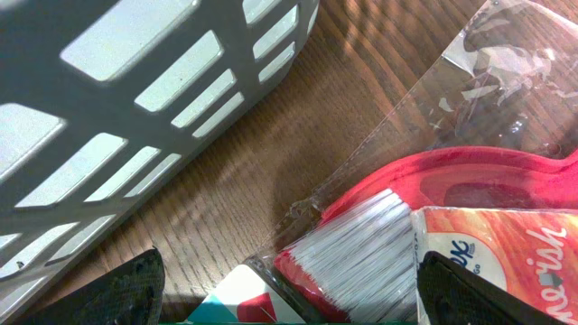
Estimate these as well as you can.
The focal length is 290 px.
Which object is farther from the gripper's fingertips in 3D space, the orange pack @ column 515, row 245 or the red brush @ column 464, row 176? Return JSON. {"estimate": "red brush"}
Answer farther or closer: relative to the camera, which way must the red brush @ column 464, row 176 move to reach the grey basket @ column 133, row 76? Return JSON. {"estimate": "closer"}
The red brush @ column 464, row 176 is the destination. Which way should the grey basket @ column 133, row 76 be pushed: left or right? Return JSON. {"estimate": "right"}
In image coordinates, must the orange pack @ column 515, row 245 move up or down to reach the grey basket @ column 133, row 76? Return JSON. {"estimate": "up"}
